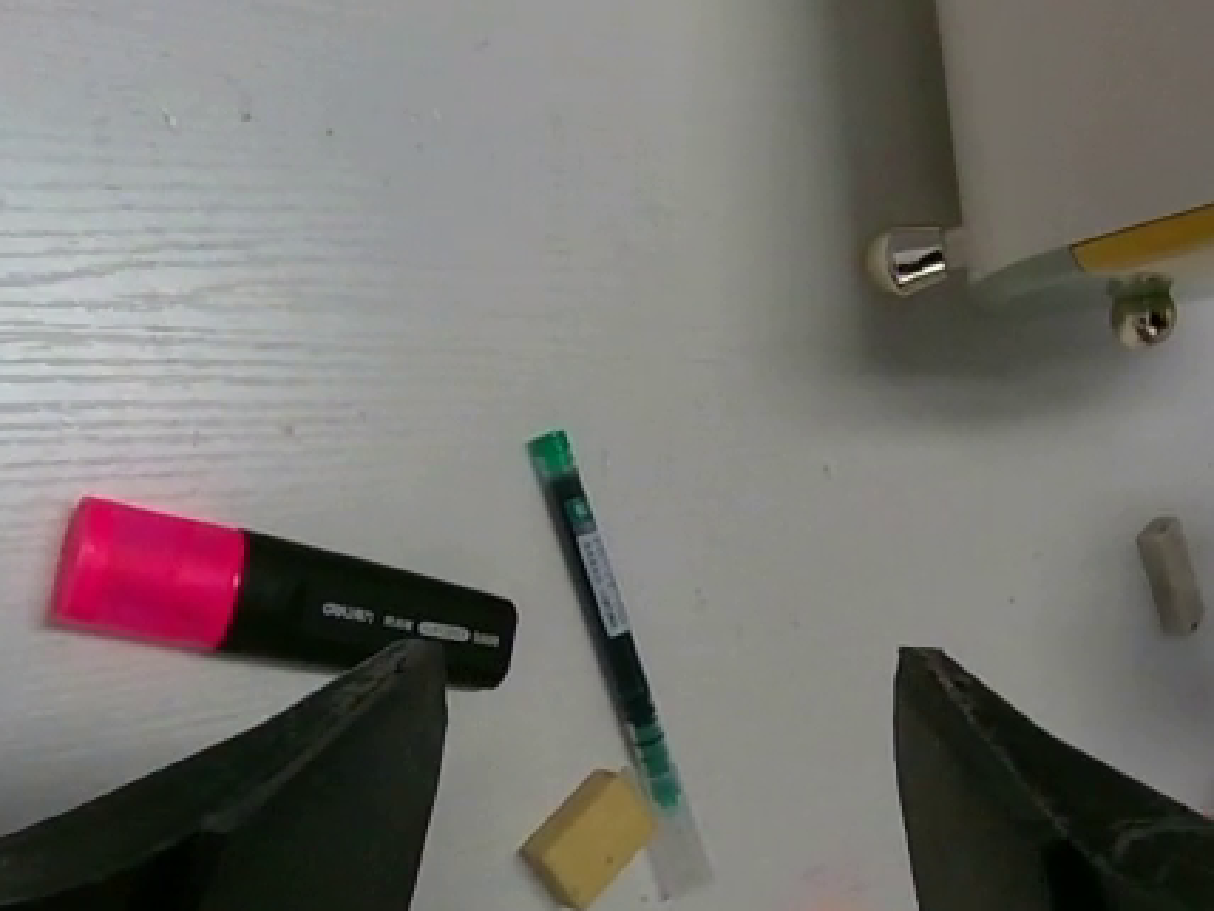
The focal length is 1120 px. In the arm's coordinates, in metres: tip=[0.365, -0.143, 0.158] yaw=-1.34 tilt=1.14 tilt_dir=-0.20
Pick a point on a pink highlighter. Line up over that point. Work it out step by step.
Pink highlighter: pixel (143, 574)
Going straight down, the gripper lands at: (289, 657)
Gap right in the image ≈ -0.032 m
Gap up in the image ≈ 0.017 m
Image right, in the arm's axes = (cos(yaw), sin(yaw)) = (cos(-1.34), sin(-1.34)) = (0.229, -0.973)
Image up, in the arm's axes = (-sin(yaw), cos(yaw)) = (0.973, 0.229)
Move = gap right * image right + gap up * image up = -0.032 * (0.229, -0.973) + 0.017 * (0.973, 0.229) = (0.009, 0.035) m
New position = tip + move = (0.365, -0.143) + (0.009, 0.035) = (0.374, -0.108) m
Length of the move = sqrt(0.009^2 + 0.035^2) = 0.036 m
Lined up before moving (within 0.02 m)? 0.036 >= 0.02, so no
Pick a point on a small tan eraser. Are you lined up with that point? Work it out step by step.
Small tan eraser: pixel (602, 824)
Going straight down, the gripper lands at: (289, 657)
Gap right in the image ≈ 0.088 m
Gap up in the image ≈ -0.046 m
Image right, in the arm's axes = (cos(yaw), sin(yaw)) = (cos(-1.34), sin(-1.34)) = (0.229, -0.973)
Image up, in the arm's axes = (-sin(yaw), cos(yaw)) = (0.973, 0.229)
Move = gap right * image right + gap up * image up = 0.088 * (0.229, -0.973) + (-0.046) * (0.973, 0.229) = (-0.025, -0.096) m
New position = tip + move = (0.365, -0.143) + (-0.025, -0.096) = (0.340, -0.239) m
Length of the move = sqrt((-0.025)^2 + (-0.096)^2) = 0.099 m
Lined up (within 0.02 m)? 0.099 >= 0.02, so no
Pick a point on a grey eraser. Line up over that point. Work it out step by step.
Grey eraser: pixel (1164, 540)
Going straight down, the gripper lands at: (289, 657)
Gap right in the image ≈ 0.395 m
Gap up in the image ≈ 0.049 m
Image right, in the arm's axes = (cos(yaw), sin(yaw)) = (cos(-1.34), sin(-1.34)) = (0.229, -0.973)
Image up, in the arm's axes = (-sin(yaw), cos(yaw)) = (0.973, 0.229)
Move = gap right * image right + gap up * image up = 0.395 * (0.229, -0.973) + 0.049 * (0.973, 0.229) = (0.138, -0.373) m
New position = tip + move = (0.365, -0.143) + (0.138, -0.373) = (0.503, -0.516) m
Length of the move = sqrt(0.138^2 + (-0.373)^2) = 0.398 m
Lined up before moving (within 0.02 m)? 0.398 >= 0.02, so no
